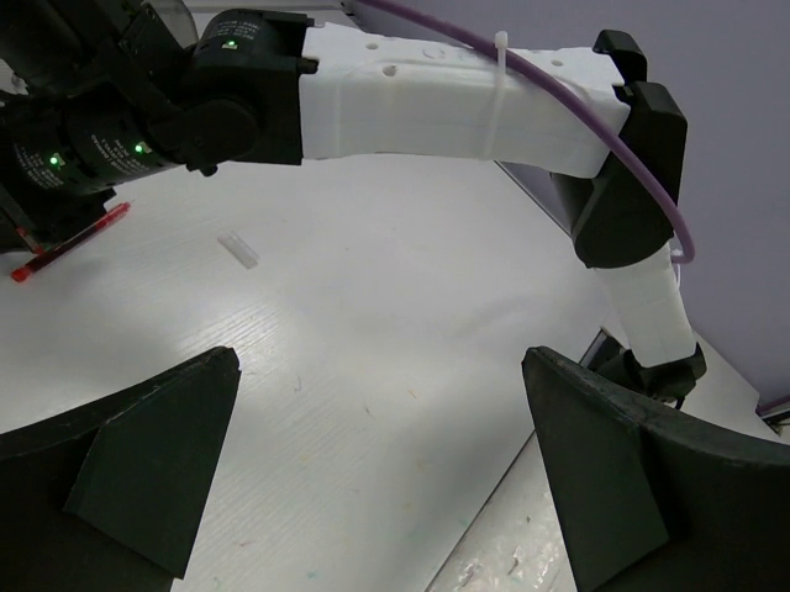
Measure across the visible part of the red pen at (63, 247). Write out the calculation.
Actual size: about 11.1 cm
Opposite edges: (14, 278), (130, 205)
Size in the image = sqrt((130 - 14)^2 + (278 - 205)^2) = 137 px
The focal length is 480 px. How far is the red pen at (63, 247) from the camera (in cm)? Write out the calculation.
Distance from the camera = focal length * actual size / size in the image = 480 * 11.1 / 137 = 38.9 cm
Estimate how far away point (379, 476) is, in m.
0.41
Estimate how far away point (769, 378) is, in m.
0.76
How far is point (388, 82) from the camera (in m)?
0.24
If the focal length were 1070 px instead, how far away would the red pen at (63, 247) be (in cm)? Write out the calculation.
Distance from the camera = focal length * actual size / size in the image = 1070 * 11.1 / 137 = 86.7 cm
